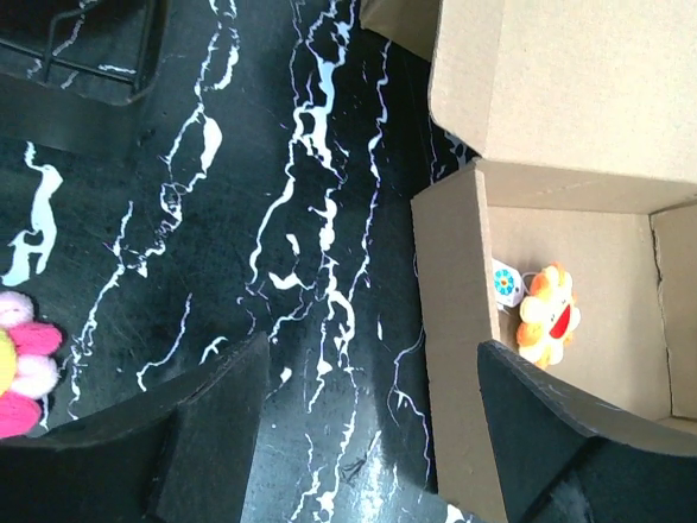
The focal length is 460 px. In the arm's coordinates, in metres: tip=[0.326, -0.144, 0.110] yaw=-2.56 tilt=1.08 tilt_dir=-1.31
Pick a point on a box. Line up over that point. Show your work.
Box: pixel (608, 113)
Going straight down, the gripper lands at: (278, 348)
Offset right in the picture ≈ 0.166 m
Offset up in the picture ≈ 0.138 m
Picture right, in the arm's axes = (cos(yaw), sin(yaw)) = (cos(-2.56), sin(-2.56)) = (-0.836, -0.549)
Picture up, in the arm's axes = (-sin(yaw), cos(yaw)) = (0.549, -0.836)
Move = offset right × picture right + offset up × picture up = 0.166 × (-0.836, -0.549) + 0.138 × (0.549, -0.836) = (-0.063, -0.207) m
New position = tip + move = (0.326, -0.144) + (-0.063, -0.207) = (0.263, -0.351) m
Distance to move = √((-0.063)² + (-0.207)²) = 0.216 m
Already lined up (within 0.02 m)? 0.216 ≥ 0.02, so no
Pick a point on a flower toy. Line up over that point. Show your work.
Flower toy: pixel (30, 341)
Going straight down, the gripper lands at: (278, 348)
Offset right in the picture ≈ -0.102 m
Offset up in the picture ≈ 0.001 m
Picture right, in the arm's axes = (cos(yaw), sin(yaw)) = (cos(-2.56), sin(-2.56)) = (-0.836, -0.549)
Picture up, in the arm's axes = (-sin(yaw), cos(yaw)) = (0.549, -0.836)
Move = offset right × picture right + offset up × picture up = -0.102 × (-0.836, -0.549) + 0.001 × (0.549, -0.836) = (0.086, 0.055) m
New position = tip + move = (0.326, -0.144) + (0.086, 0.055) = (0.412, -0.089) m
Distance to move = √(0.086² + 0.055²) = 0.102 m
Already lined up (within 0.02 m)? 0.102 ≥ 0.02, so no
